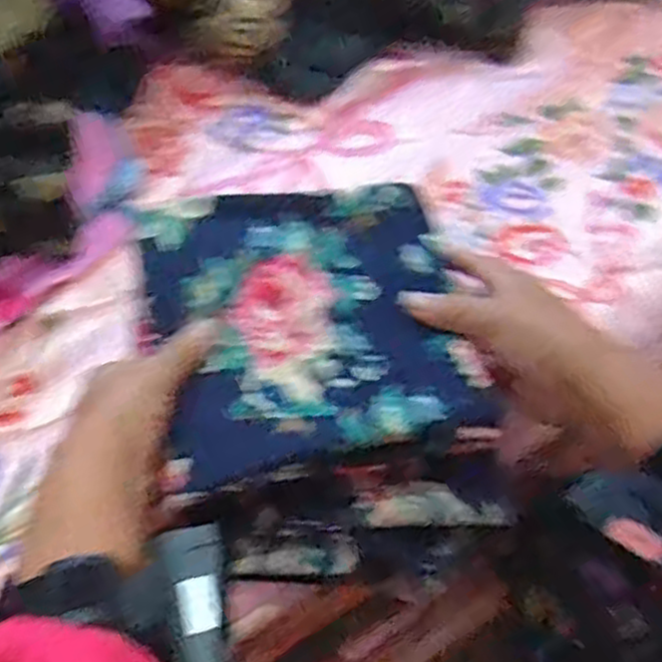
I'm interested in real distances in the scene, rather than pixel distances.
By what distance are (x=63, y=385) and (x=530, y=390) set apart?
0.319 metres

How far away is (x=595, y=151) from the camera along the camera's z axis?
0.659 m

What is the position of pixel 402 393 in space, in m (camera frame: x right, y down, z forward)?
(0.041, 0.036, 0.453)

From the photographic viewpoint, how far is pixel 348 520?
452 millimetres

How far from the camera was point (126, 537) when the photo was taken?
14.67 inches

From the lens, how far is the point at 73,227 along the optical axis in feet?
1.987

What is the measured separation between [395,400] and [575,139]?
34.0 cm

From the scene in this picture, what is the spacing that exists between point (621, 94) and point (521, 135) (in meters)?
0.096

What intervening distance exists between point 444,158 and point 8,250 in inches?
13.90

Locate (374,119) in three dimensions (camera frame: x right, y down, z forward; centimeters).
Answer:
(3.7, -18.1, 66.9)

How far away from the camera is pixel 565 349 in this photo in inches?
17.58

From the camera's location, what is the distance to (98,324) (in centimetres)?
57.0

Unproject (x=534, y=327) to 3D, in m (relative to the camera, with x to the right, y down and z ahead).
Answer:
(0.118, -0.002, 0.455)

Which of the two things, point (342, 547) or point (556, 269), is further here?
point (556, 269)

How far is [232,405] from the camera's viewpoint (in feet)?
1.457

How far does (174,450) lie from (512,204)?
343 mm

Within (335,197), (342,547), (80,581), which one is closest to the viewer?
(80,581)

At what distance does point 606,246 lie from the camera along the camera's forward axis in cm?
58.5

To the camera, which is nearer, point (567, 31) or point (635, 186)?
point (635, 186)

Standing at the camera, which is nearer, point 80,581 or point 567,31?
point 80,581

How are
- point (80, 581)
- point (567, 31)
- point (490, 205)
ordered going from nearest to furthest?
point (80, 581) → point (490, 205) → point (567, 31)

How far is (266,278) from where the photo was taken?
0.499m

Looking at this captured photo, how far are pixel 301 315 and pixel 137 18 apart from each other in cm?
36.8
